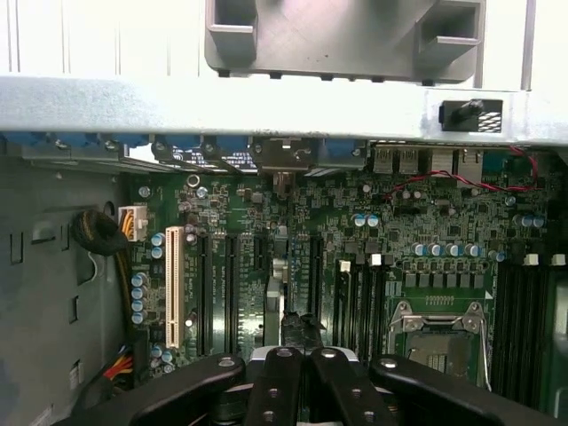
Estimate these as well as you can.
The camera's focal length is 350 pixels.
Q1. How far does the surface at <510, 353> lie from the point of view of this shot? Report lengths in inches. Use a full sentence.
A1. The camera is separated from the surface at <510, 353> by 10.5 inches.

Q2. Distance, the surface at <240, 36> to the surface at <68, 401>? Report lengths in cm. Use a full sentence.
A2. The Euclidean distance from the surface at <240, 36> to the surface at <68, 401> measures 24.4 centimetres.

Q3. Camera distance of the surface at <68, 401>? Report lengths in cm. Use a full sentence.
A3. The range from the camera to the surface at <68, 401> is 19.4 centimetres.

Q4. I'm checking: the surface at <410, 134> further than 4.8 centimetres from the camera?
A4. yes

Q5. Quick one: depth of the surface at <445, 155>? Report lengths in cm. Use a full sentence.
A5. From where the picture was taken, the surface at <445, 155> is about 22.8 centimetres away.

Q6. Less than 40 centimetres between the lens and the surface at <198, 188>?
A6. yes

